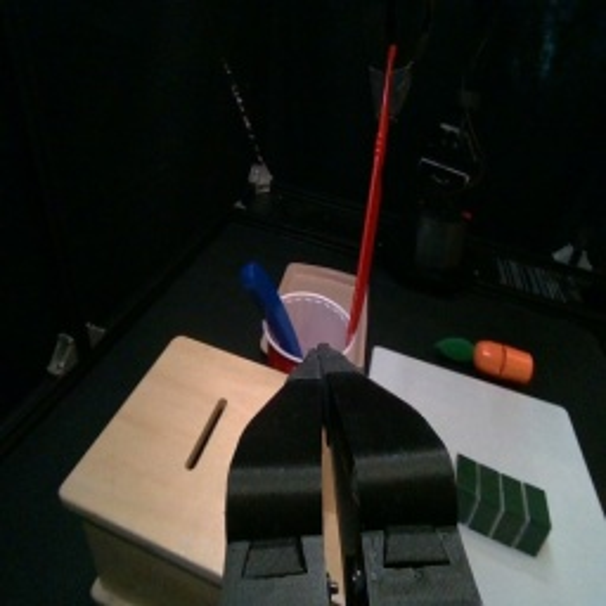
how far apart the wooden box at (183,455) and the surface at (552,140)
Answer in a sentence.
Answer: A string stretched from the wooden box at (183,455) to the surface at (552,140) would measure 898 mm.
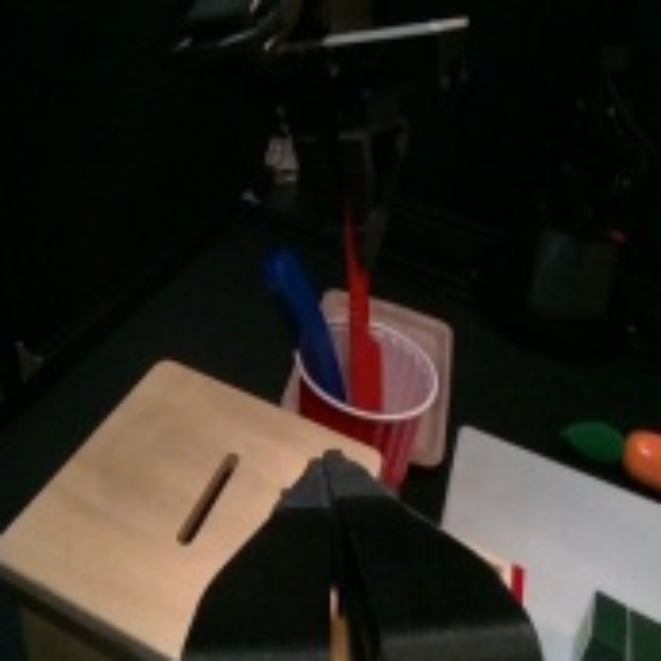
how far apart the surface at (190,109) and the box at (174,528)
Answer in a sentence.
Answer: A string stretched from the surface at (190,109) to the box at (174,528) would measure 528 mm.
